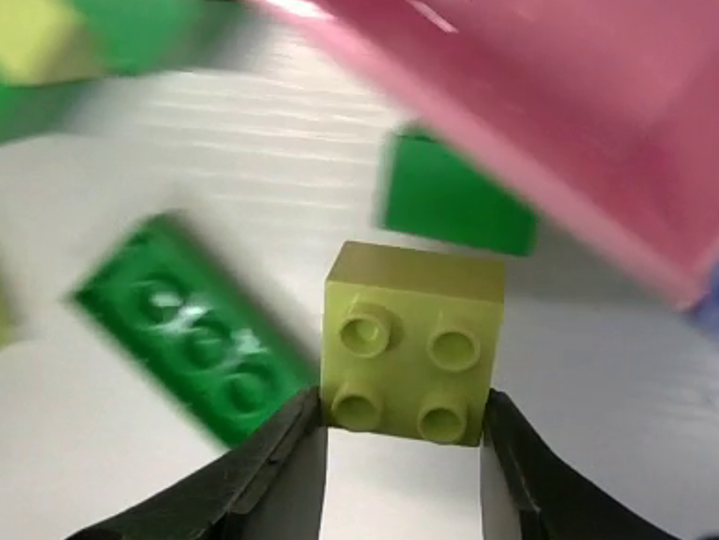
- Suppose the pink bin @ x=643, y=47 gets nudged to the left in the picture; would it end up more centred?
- Yes.
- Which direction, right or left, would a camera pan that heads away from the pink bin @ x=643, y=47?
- Left.
